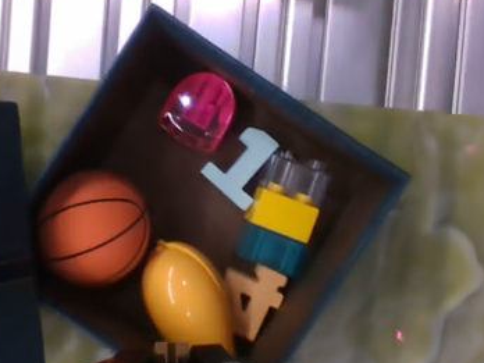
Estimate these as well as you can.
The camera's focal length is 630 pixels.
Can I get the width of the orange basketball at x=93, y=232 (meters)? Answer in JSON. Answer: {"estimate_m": 0.055}
